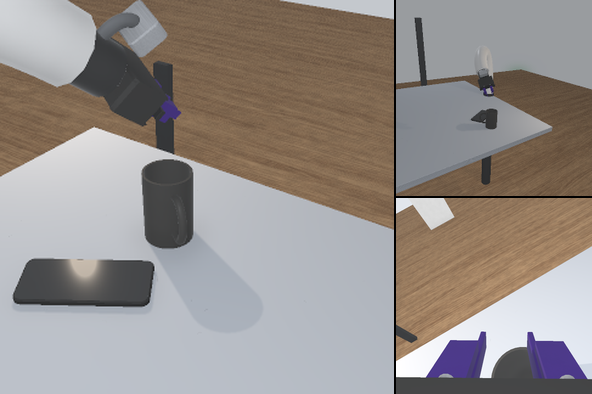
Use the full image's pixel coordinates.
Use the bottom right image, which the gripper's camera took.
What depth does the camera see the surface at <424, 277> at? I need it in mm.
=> around 2192 mm
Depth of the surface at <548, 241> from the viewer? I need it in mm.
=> around 1792 mm
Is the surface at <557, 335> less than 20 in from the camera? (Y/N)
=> Y
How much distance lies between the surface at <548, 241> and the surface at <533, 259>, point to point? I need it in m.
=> around 0.279 m
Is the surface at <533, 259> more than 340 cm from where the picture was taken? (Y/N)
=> N
